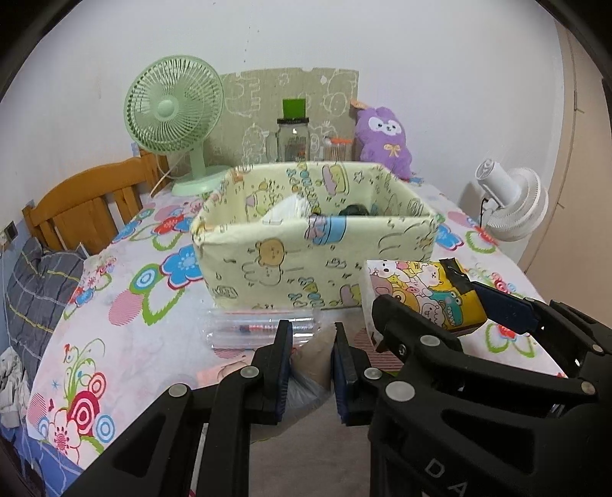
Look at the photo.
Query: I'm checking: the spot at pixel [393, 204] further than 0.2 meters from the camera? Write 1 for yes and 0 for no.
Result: 1
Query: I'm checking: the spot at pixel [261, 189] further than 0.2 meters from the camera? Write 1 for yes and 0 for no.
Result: 1
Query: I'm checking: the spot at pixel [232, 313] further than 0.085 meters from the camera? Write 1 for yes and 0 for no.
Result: 1
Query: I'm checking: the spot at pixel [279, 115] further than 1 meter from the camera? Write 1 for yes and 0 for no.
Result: 0
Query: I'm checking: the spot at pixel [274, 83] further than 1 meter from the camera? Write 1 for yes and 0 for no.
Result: 0
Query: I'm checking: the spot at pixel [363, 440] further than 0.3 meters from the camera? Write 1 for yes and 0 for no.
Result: 0
